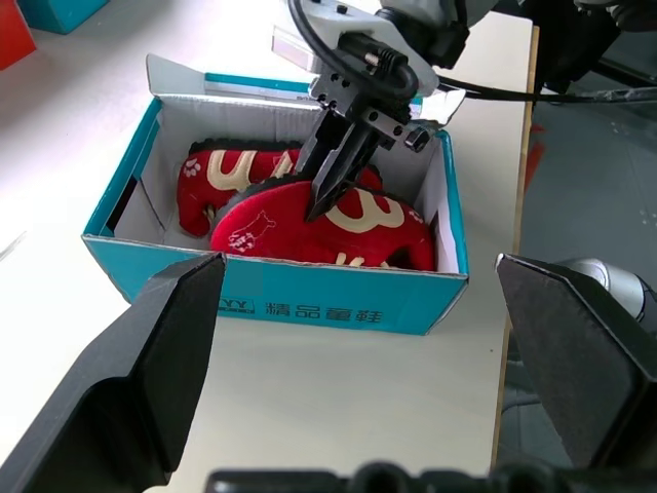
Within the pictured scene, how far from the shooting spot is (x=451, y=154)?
27.0cm

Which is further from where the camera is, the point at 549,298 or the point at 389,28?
the point at 389,28

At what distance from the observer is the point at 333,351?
0.876 ft

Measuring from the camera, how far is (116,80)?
1.369 feet

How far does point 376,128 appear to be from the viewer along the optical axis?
221 millimetres

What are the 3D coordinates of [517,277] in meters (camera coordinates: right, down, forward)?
(0.043, 0.007, 0.090)

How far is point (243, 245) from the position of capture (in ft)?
0.813

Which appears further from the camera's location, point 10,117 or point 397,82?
point 10,117

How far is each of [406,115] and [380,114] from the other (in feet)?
0.050

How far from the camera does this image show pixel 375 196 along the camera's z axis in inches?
10.72

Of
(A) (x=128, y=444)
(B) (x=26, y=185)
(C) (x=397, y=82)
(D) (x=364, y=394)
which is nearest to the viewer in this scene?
(A) (x=128, y=444)

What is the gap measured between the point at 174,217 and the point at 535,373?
0.924 feet

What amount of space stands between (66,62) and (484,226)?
46.0 cm

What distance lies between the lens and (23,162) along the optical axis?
13.81 inches

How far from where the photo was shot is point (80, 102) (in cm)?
39.7

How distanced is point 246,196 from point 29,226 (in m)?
0.197

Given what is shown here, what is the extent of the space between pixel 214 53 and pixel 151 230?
265mm

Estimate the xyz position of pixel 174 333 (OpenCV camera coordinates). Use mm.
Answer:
(-27, 15, 70)

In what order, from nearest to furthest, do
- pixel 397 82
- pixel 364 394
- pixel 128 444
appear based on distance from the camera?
pixel 128 444 → pixel 397 82 → pixel 364 394

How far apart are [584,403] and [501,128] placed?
38.6cm

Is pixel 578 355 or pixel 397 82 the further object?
pixel 397 82

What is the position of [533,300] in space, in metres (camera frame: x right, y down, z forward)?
(0.043, 0.011, 0.084)

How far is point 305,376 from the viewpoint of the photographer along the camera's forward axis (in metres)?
0.257
